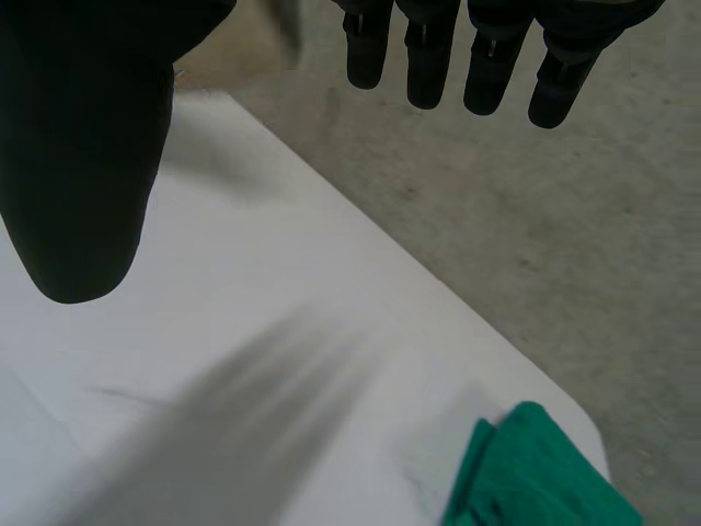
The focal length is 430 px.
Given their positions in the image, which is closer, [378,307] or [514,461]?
[514,461]

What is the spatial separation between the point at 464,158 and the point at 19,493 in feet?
1.961

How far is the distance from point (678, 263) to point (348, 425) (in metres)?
0.501

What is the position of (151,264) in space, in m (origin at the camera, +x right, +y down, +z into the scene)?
(-0.152, 0.004, 0.336)

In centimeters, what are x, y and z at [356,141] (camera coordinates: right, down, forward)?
(1.6, -18.7, 68.8)

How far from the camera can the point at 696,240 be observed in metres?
0.543

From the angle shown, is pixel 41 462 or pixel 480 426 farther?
pixel 480 426

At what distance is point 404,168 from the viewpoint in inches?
26.29

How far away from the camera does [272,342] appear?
0.351 metres

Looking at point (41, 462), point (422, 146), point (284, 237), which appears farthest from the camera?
point (422, 146)

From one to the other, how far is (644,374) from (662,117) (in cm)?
34.8

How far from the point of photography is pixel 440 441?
0.384 metres

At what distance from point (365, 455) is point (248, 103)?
24.52 inches

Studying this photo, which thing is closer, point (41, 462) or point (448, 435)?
point (41, 462)

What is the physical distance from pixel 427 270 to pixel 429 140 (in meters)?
0.200

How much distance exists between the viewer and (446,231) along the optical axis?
0.667m

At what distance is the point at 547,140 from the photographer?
582 mm

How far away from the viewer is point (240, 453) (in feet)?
0.865

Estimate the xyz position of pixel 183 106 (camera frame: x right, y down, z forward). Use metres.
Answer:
(-0.228, -0.213, 0.600)

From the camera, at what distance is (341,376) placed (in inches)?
14.55

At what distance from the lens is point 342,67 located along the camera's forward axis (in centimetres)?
66.7

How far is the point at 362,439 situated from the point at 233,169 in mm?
365

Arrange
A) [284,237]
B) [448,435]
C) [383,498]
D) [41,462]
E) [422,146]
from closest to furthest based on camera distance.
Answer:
[41,462] < [383,498] < [448,435] < [284,237] < [422,146]
